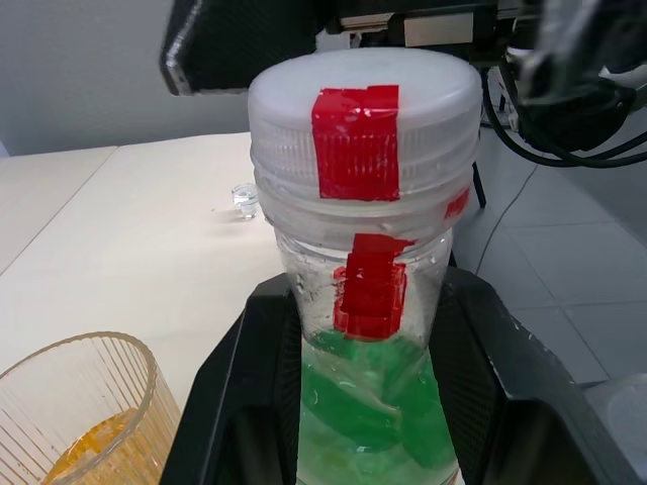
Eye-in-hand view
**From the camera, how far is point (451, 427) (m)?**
0.076 m

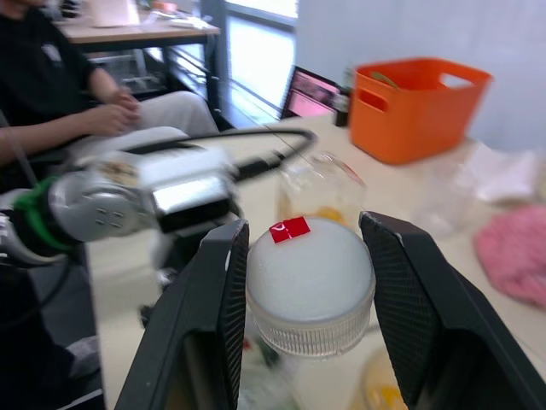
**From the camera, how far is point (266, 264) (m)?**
0.093 m

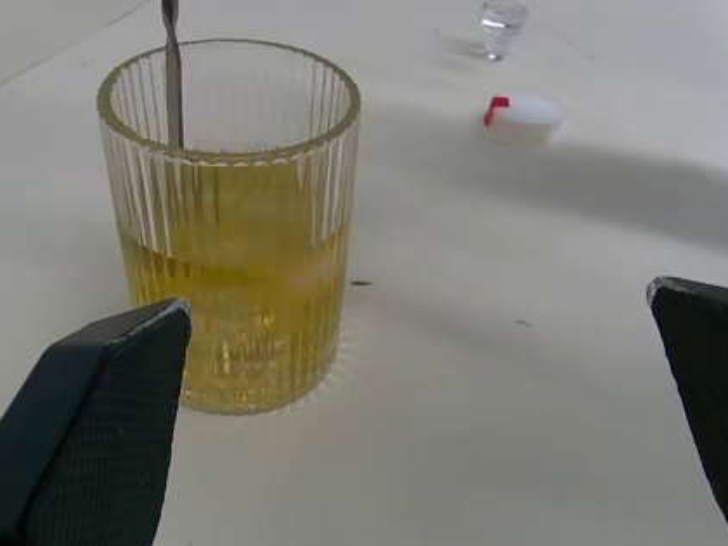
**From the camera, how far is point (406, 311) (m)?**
0.259 m

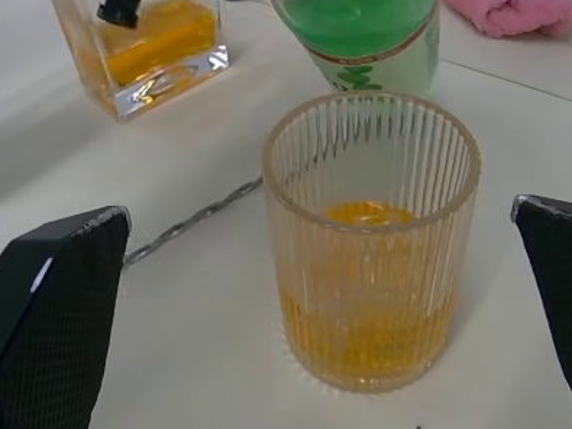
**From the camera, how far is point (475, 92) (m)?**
0.353 m

